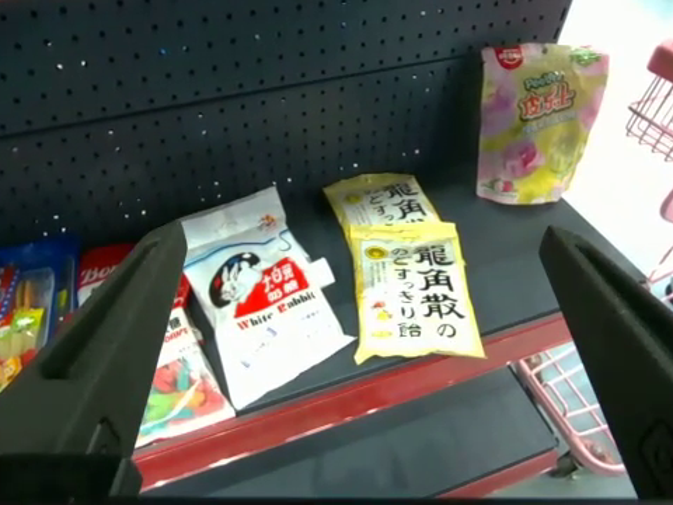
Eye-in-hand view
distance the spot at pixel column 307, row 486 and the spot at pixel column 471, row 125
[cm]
62.3
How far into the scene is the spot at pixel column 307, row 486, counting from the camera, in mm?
755
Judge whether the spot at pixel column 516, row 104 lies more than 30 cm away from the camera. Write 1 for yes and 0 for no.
1
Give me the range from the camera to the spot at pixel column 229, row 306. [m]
0.472
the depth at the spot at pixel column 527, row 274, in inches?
22.4
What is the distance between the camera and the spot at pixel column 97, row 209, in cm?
55.6
